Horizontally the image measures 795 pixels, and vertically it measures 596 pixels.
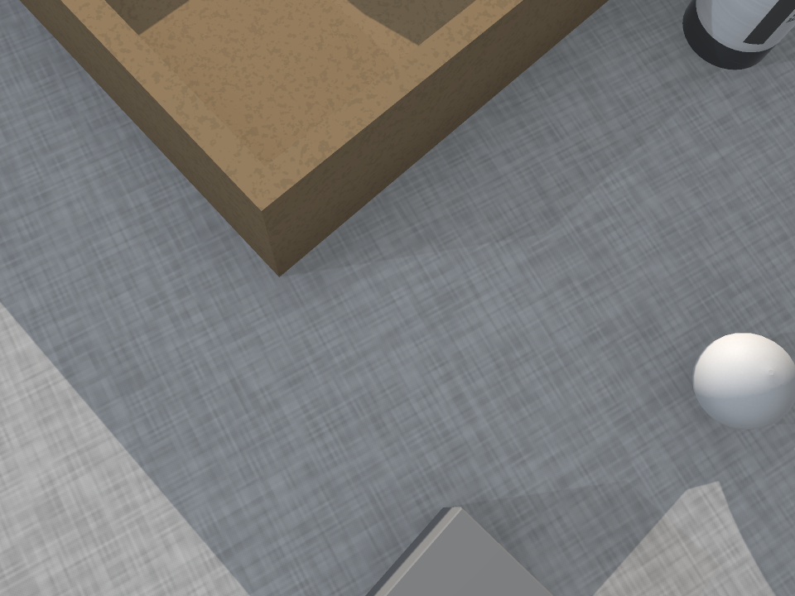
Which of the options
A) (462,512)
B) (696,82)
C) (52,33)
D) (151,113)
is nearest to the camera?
(462,512)

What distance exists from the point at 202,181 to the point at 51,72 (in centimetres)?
10.5

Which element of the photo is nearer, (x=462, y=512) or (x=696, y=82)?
(x=462, y=512)

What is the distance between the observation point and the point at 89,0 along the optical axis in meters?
0.268

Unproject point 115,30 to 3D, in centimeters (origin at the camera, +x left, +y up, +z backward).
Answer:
(10.2, 9.7, -26.6)

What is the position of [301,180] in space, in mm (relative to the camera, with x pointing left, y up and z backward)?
(34, 41, -256)

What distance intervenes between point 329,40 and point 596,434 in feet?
0.726

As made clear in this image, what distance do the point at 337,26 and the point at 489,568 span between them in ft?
0.836

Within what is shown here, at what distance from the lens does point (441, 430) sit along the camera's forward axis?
30.9 centimetres

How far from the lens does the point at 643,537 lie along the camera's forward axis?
30.3cm

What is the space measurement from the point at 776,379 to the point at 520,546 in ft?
0.394

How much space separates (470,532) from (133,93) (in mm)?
207

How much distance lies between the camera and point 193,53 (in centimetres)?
34.7

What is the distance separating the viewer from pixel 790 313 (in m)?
0.336

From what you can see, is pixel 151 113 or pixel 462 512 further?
pixel 151 113

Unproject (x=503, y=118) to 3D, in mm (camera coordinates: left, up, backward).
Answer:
(-51, 86, -352)

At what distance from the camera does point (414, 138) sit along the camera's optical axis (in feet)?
1.030

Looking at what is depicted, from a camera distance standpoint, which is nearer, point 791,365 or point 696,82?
point 791,365

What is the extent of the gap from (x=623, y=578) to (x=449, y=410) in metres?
0.097

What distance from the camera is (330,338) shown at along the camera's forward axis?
1.039ft

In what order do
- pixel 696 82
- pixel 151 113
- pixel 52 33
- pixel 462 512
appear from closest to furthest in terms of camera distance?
pixel 462 512 → pixel 151 113 → pixel 52 33 → pixel 696 82

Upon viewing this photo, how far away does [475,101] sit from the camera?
1.111 feet

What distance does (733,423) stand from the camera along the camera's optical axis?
0.296m
